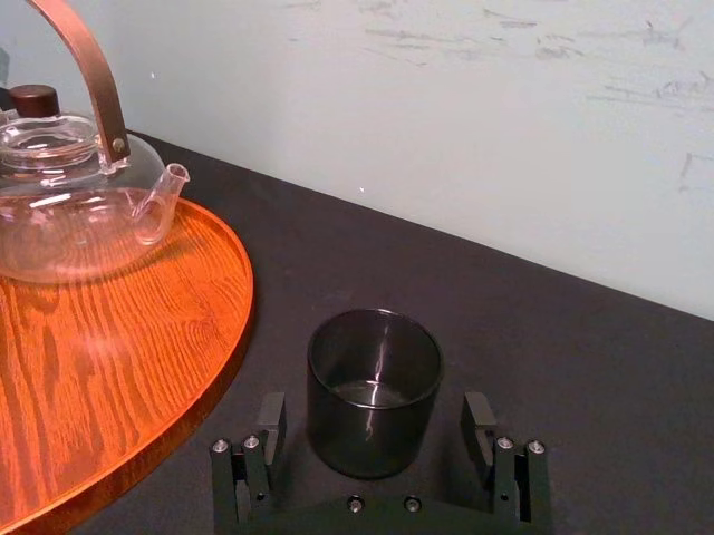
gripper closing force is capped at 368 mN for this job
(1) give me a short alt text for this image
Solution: a gripper reaching around a dark cup beside a teapot on a wooden tray.
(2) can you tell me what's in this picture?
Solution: a dark cup sits between the gripper's fingers on a black surface, with a clear teapot on a round orange-brown wooden tray to the left and a scuffed pale wall behind.
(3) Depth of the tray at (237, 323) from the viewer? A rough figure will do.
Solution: approximately 30 centimeters
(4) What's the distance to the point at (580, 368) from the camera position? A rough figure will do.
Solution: approximately 30 centimeters
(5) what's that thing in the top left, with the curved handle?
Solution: a clear teapot
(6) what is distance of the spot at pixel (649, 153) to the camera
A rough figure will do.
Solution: approximately 32 centimeters
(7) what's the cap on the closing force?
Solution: it's capped at 368 mN.
